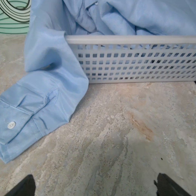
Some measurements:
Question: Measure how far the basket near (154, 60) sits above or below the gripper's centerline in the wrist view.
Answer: 61 millimetres up

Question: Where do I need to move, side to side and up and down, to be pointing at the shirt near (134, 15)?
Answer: 65 millimetres right, then 121 millimetres up

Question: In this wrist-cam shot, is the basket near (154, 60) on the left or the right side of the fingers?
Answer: right

